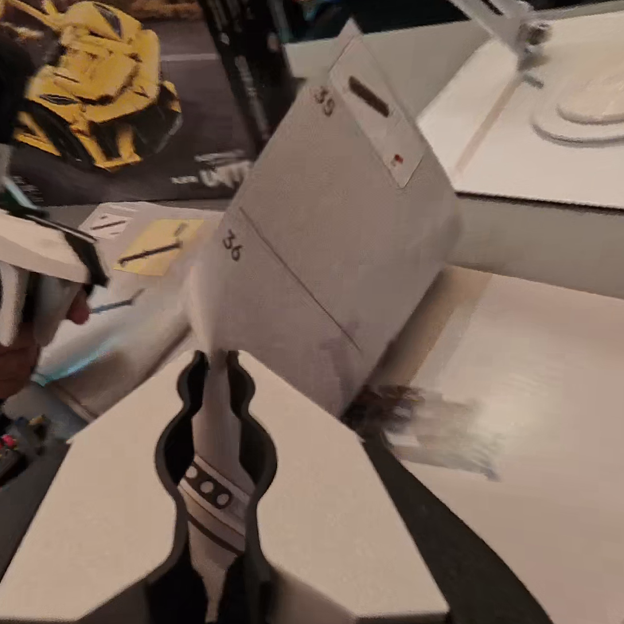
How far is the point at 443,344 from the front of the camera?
0.248 m

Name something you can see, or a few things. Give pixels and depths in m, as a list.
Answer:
- instruction booklet page (327, 233): 0.180 m

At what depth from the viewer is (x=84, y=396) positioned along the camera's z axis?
283 millimetres

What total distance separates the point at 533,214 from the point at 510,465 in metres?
0.151

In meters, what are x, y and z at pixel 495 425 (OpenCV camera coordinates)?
(0.075, 0.052, 0.211)

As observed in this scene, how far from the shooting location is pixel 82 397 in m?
0.285

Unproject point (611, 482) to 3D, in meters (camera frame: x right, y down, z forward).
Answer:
(0.106, 0.066, 0.184)

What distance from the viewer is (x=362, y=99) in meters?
0.195

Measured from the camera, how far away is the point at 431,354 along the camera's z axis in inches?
9.66

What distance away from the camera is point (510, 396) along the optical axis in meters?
0.218

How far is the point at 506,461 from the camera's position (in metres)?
0.198

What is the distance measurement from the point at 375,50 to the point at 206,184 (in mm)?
204

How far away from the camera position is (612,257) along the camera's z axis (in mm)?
258
